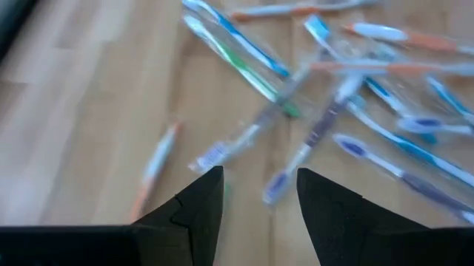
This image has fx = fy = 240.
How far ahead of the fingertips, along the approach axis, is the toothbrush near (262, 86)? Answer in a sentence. Along where the gripper points, the separation between its tips and the toothbrush near (262, 86) is 16.0 cm.
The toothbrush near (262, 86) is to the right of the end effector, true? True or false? True.
